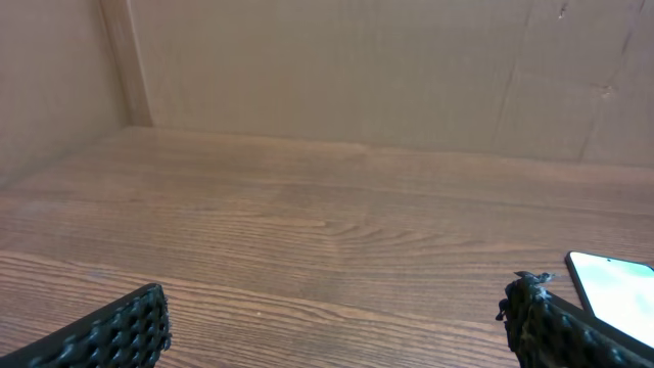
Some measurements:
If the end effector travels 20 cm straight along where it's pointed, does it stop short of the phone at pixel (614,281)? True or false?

False

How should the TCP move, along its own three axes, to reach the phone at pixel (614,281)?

27.5 cm right, 15.0 cm down, 17.2 cm forward

